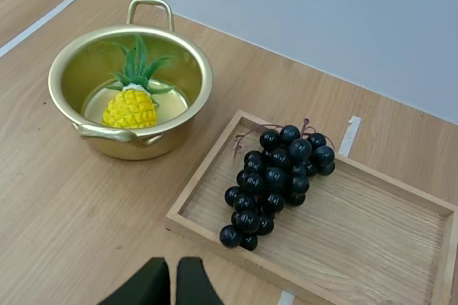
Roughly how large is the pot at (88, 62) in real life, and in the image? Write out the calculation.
Physical span ≈ 15.9 cm
Edge pixels: (94, 31), (177, 144)
Span in pixels = √((177 - 94)² + (144 - 31)²) = 140 px
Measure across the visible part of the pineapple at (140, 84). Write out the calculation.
Physical span ≈ 5.9 cm
Edge pixels: (116, 78), (166, 92)
Span in pixels = √((166 - 116)² + (92 - 78)²) = 52 px
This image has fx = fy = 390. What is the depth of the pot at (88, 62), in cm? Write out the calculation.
Distance from the camera = focal length · physical span / span in pixels = 390 · 15.9 / 140 = 44.3 cm
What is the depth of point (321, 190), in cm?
41.6
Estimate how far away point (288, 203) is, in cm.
39.0
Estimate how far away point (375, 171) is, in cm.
41.8
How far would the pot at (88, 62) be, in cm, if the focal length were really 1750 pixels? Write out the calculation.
Distance from the camera = focal length · physical span / span in pixels = 1750 · 15.9 / 140 = 198.8 cm
